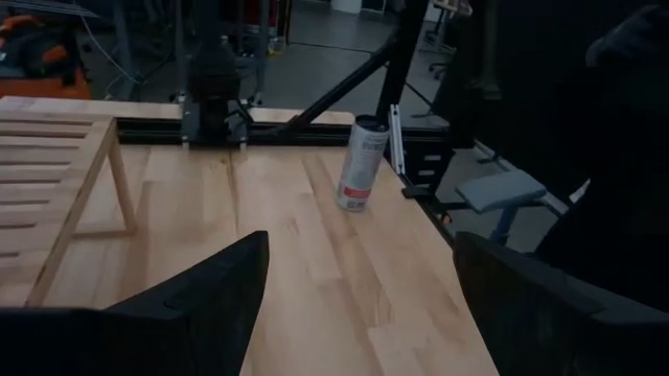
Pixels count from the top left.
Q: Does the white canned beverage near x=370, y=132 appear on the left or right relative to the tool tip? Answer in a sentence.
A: Relative to the gripper, the white canned beverage near x=370, y=132 is on the right.
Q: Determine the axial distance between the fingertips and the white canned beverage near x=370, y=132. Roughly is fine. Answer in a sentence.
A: Counting only the direction the gripper points, the white canned beverage near x=370, y=132 is ahead of the jaw tips by 40 cm.
